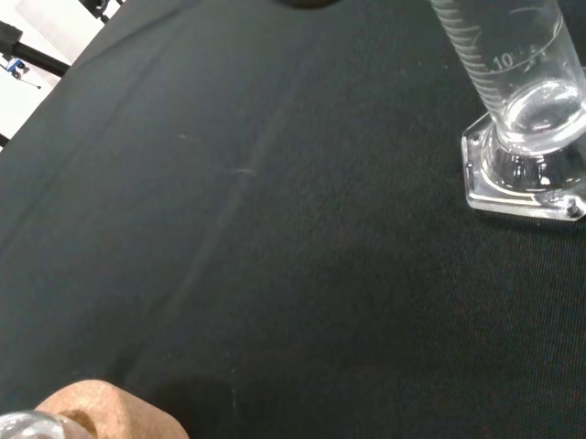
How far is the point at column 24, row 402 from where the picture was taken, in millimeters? 272 millimeters.
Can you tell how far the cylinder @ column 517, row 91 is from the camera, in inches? 6.2 inches.
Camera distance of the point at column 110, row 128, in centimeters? 46.1 centimeters.
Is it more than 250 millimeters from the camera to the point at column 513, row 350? No.
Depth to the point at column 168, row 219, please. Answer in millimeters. 302 millimeters.
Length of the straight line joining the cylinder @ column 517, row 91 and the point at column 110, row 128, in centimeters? 37.4 centimeters.
